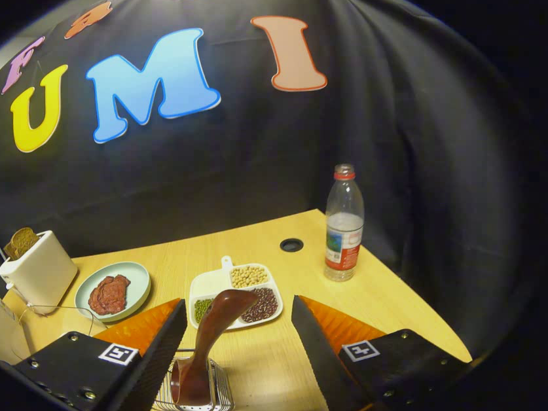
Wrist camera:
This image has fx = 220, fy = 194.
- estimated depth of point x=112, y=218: 43.0 cm
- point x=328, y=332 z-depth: 9.0 cm
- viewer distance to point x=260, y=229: 51.4 cm
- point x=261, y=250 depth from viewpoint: 43.9 cm
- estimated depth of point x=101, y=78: 29.3 cm
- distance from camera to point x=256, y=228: 52.2 cm
